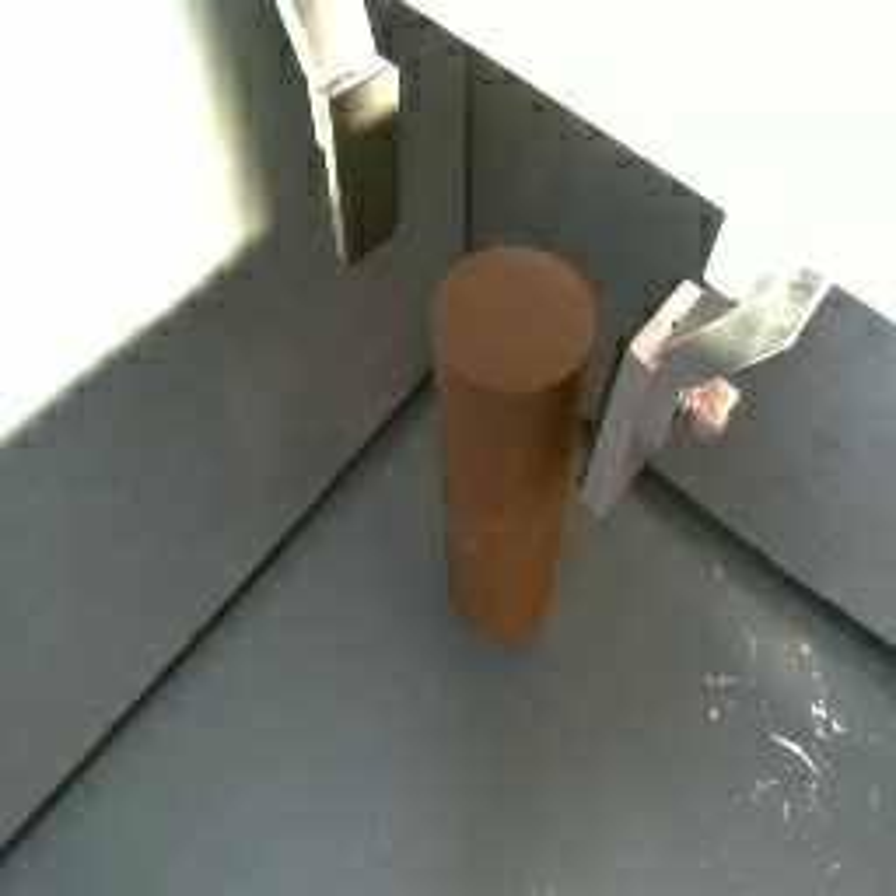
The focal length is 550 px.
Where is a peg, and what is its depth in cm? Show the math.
Position in the image: (502, 439)
Endpoints: (442, 442), (575, 442)
Size in pixels = 575 - 442 = 133 px
Physical size: about 3.5 cm
Distance = focal length * physical size / size in pixels = 550 * 3.5 / 133 = 14.5 cm
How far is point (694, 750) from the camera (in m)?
0.18
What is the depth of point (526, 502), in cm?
14.9
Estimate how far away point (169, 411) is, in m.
0.19
